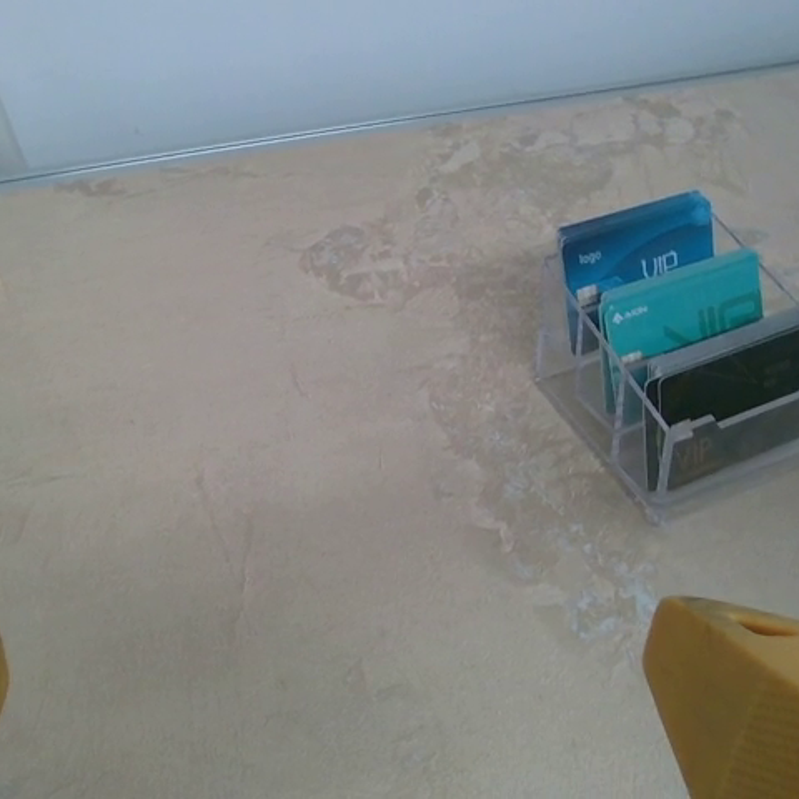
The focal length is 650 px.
Is the blue card located at (x=633, y=253) to the left of the fingers?
Options: No | Yes

No

is the teal card located at (x=678, y=308) on the left of the claw?
Options: Yes | No

No

Would the dark card located at (x=728, y=375) remain out of reach after the fingertips travel 46 cm straight toward it?
Options: No | Yes

No

